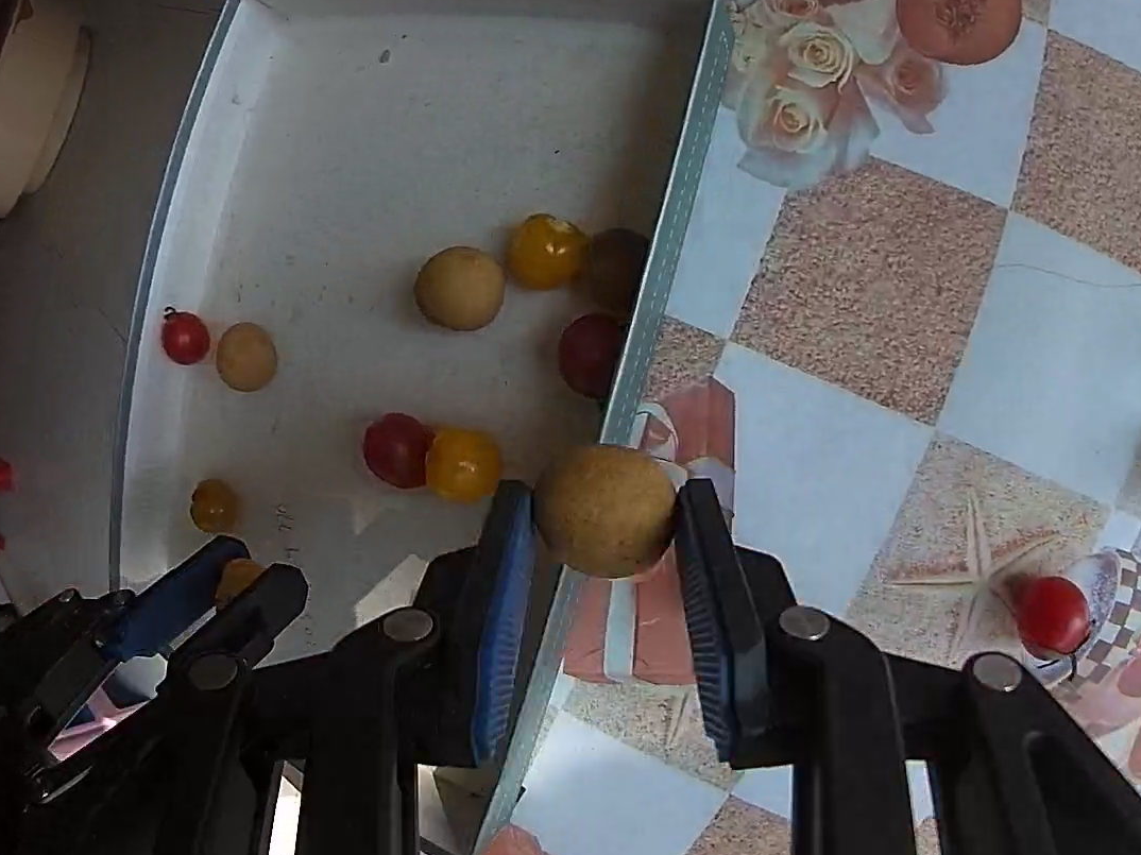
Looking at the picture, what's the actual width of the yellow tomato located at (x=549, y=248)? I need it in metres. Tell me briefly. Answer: Around 0.022 m, I'd say.
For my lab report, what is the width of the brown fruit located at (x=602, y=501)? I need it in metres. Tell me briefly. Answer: About 0.025 m, judging by the image.
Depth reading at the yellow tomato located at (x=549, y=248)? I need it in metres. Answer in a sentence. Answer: I'd estimate 0.181 m.
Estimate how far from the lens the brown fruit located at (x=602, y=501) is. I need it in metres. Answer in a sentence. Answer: It's 0.111 m away.
